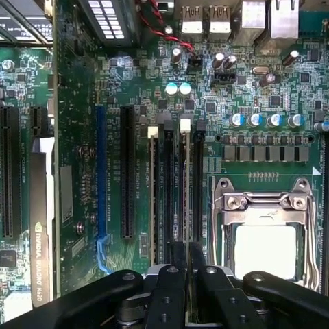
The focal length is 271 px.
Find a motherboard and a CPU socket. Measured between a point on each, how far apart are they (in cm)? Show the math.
Motherboard: pixel (220, 109), depth ≈ 18.9 cm
CPU socket: pixel (265, 229), depth ≈ 18.6 cm
Offset across the image ≈ 8.9 cm
Depth offset = 18.9 − 18.6 = 0.3 cm
Total distance = √(offset across the image² + depth offset²) = √(8.9² + 0.3²) = 8.9 cm
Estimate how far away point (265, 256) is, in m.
0.187
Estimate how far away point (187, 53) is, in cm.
18.7
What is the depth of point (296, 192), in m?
0.190
